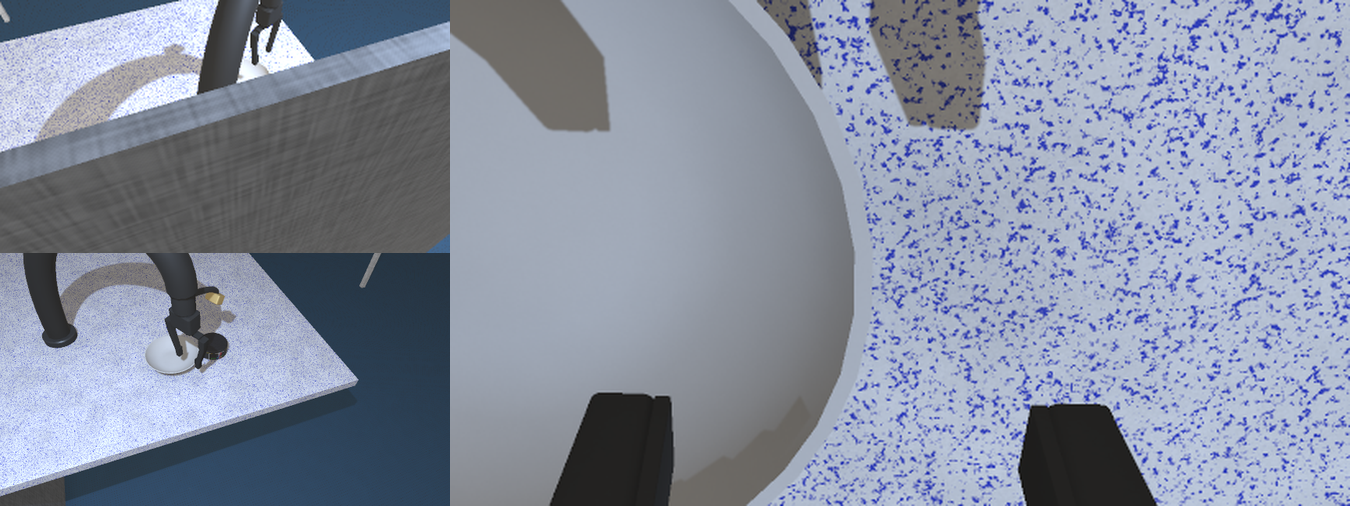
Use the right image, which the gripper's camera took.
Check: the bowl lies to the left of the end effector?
yes

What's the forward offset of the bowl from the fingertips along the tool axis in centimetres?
5.4 cm

